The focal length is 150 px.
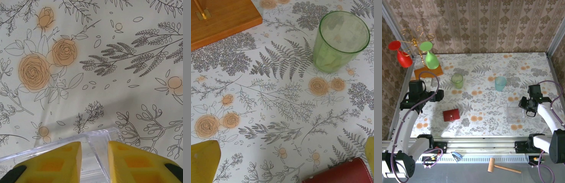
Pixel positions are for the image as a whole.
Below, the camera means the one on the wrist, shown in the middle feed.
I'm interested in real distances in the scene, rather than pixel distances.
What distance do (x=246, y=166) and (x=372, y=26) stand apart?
0.413 m

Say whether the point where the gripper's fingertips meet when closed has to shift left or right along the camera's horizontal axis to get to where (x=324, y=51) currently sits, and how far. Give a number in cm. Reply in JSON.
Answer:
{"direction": "right", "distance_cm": 6.1}

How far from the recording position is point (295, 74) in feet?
0.987

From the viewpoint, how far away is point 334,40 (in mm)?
278

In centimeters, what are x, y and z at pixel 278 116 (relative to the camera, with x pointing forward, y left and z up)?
(27.2, 0.7, -4.6)

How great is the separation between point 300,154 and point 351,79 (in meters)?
0.182

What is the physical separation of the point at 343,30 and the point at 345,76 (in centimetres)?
9.1

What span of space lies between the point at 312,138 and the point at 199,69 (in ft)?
0.822

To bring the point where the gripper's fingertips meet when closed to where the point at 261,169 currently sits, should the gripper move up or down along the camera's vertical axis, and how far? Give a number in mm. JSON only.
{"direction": "down", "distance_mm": 94}

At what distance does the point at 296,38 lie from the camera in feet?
1.083

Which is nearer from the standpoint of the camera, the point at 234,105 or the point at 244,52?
the point at 234,105

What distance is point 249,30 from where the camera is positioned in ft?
1.084

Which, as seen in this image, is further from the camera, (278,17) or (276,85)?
(278,17)

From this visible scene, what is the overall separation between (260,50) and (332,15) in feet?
0.506

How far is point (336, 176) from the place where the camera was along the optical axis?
0.222m

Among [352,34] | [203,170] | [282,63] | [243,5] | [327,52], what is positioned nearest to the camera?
[203,170]

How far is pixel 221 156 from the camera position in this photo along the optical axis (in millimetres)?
247

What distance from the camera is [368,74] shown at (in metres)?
0.309

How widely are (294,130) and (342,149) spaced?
0.305 ft

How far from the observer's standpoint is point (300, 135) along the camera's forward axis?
0.862 feet

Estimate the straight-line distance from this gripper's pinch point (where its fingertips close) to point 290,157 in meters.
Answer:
0.175

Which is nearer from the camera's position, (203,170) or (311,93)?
(203,170)

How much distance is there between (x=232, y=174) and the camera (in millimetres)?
239

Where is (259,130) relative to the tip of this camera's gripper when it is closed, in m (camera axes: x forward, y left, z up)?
(0.170, 0.046, -0.034)

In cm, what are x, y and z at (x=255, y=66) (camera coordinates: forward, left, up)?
(30.2, 5.4, 5.0)

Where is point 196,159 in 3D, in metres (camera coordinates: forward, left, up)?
(0.075, 0.043, -0.034)

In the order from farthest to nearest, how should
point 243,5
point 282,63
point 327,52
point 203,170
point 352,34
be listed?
point 243,5
point 282,63
point 352,34
point 327,52
point 203,170
